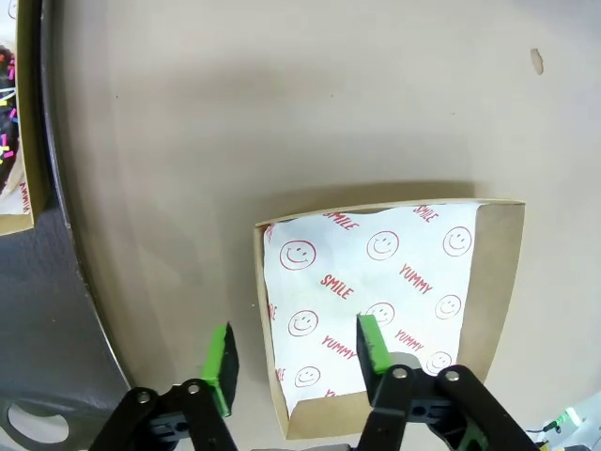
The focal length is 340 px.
<question>From the camera, how far is the surface at <254, 410> in inches?</question>
<answer>Approx. 8.2 inches</answer>
<question>Determine the distance from the surface at <218, 375> to the surface at <430, 387>. Measure in inches.</question>
<answer>Approx. 2.7 inches</answer>
<question>With the surface at <430, 387> as zero, what's the depth of the surface at <98, 239> in inches?</question>
<answer>Approx. 2.8 inches</answer>
<question>is the surface at <533, 150> nearer to camera compared to the surface at <218, 375></question>
<answer>No</answer>
